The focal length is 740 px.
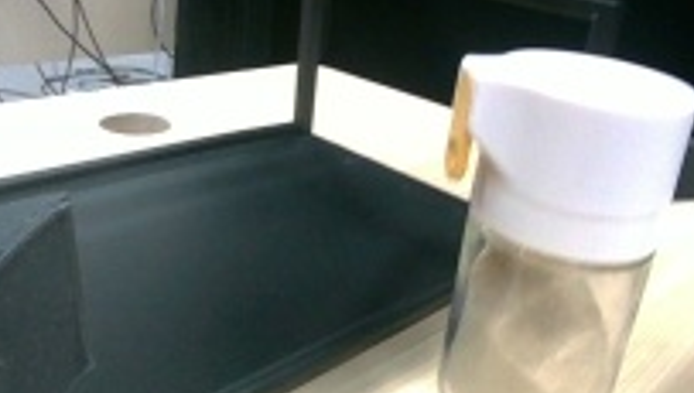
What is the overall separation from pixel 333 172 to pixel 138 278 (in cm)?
16.6

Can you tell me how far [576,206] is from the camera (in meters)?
0.20

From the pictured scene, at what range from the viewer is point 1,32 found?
1.61m

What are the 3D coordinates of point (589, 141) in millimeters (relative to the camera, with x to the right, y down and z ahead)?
(63, -14, 188)

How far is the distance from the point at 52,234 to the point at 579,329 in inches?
6.83

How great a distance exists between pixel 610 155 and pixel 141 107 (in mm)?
444

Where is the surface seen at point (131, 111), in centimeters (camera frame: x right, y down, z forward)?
(-16.0, -6.4, 56.0)

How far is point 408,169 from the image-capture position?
50.5 cm

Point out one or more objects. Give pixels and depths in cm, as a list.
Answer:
- shaker (552, 264): 21.2 cm

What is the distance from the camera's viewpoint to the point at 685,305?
0.38 m

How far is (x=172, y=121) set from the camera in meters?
0.55

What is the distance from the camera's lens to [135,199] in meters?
0.40

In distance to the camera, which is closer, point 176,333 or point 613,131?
point 613,131

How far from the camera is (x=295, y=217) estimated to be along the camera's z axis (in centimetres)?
40.0

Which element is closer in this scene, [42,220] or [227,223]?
[42,220]

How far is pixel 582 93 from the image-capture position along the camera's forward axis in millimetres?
187

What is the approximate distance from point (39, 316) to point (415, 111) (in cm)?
56.8

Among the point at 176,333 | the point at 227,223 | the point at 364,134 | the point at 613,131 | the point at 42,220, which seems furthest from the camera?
the point at 364,134
